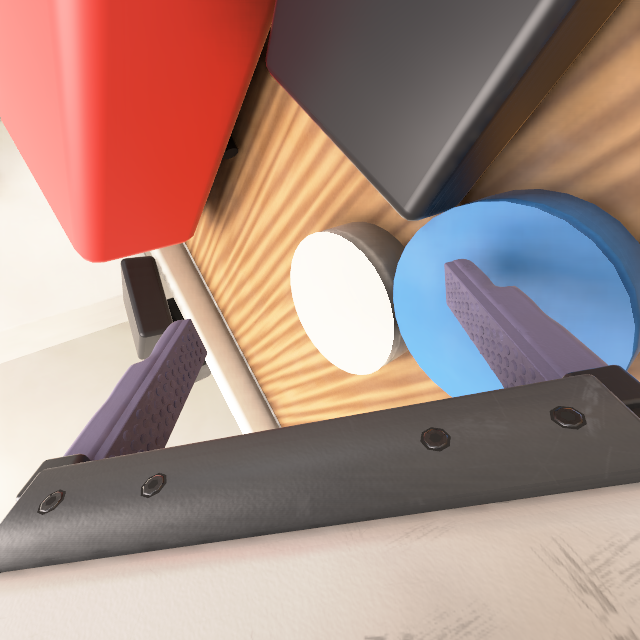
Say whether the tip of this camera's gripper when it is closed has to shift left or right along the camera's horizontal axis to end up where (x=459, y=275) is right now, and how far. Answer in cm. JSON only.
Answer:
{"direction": "right", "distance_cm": 5.3}

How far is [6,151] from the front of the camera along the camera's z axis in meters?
0.75

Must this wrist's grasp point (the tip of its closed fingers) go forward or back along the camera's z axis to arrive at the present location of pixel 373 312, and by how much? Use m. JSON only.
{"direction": "forward", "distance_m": 0.072}

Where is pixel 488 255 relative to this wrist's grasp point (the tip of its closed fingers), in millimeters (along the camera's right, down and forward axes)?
(76, -25, 1)

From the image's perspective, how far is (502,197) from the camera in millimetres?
150

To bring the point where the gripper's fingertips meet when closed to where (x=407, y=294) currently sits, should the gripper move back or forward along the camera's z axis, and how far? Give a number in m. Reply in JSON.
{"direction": "forward", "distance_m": 0.045}

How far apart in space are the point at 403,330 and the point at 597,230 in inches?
4.10

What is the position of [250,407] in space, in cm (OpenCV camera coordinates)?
(-10.5, 13.2, 52.2)

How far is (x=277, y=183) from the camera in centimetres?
31.2

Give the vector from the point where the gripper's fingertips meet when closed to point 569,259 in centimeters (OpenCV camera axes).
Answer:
(9.5, -1.9, -2.2)

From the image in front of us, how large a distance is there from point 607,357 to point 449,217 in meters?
0.08

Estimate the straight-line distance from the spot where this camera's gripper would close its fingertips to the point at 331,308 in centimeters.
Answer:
10.6

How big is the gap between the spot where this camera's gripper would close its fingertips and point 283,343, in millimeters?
271

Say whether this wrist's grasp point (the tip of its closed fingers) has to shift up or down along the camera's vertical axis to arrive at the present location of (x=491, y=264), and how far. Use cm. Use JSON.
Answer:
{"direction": "up", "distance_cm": 2.1}

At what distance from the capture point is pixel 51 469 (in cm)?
7.2

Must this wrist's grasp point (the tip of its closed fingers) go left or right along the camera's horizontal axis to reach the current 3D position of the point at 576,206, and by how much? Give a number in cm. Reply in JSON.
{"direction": "right", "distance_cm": 10.5}

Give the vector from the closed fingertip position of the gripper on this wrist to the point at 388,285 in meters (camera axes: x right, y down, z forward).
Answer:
(0.043, -0.017, 0.061)

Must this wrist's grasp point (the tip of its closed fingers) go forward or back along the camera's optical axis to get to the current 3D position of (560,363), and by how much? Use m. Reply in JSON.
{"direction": "back", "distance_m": 0.072}

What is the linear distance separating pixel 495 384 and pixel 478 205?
0.288 ft

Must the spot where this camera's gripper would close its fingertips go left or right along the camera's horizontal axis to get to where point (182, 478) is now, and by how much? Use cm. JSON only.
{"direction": "left", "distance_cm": 2.4}
